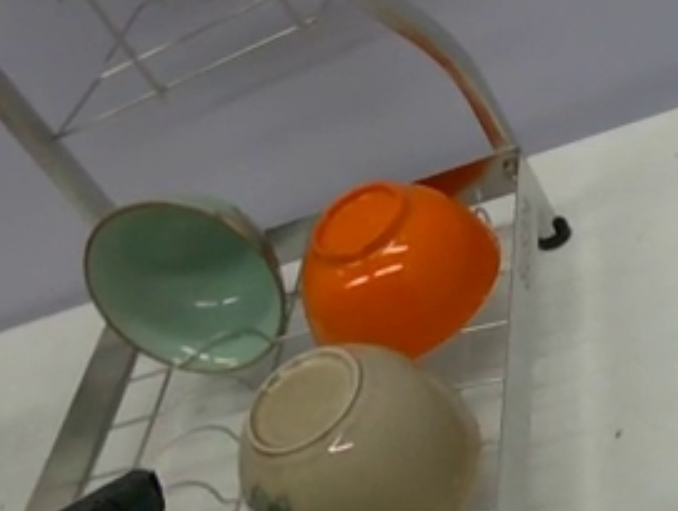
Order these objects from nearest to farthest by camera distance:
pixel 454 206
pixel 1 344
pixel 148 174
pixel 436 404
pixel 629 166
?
pixel 436 404
pixel 454 206
pixel 629 166
pixel 148 174
pixel 1 344

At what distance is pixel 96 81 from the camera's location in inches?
27.06

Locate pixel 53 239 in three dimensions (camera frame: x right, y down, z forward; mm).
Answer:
(-226, -11, 830)

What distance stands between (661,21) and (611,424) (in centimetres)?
28.8

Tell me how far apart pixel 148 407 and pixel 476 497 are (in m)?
0.281

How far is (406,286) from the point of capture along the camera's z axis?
499 millimetres

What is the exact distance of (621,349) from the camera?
1.650ft

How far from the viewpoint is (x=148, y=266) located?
573mm

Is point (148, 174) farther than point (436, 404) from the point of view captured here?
Yes

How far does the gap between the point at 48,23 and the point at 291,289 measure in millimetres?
244

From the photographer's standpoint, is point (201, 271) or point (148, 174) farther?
point (148, 174)

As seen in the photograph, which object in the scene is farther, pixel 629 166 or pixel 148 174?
pixel 148 174

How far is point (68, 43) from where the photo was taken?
686 mm

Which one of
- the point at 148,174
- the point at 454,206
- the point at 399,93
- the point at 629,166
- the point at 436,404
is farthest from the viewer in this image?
the point at 148,174

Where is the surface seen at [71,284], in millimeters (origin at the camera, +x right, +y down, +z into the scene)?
(-222, 26, 861)

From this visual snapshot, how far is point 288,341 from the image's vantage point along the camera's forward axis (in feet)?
1.911

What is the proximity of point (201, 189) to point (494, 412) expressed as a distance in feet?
1.055

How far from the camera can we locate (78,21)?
675 millimetres

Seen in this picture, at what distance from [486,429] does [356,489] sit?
4.99 inches

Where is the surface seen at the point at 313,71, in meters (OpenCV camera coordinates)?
(-0.014, -0.119, 0.668)

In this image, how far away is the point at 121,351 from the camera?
682 millimetres

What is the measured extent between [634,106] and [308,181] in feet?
0.774

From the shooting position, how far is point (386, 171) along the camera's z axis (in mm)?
712
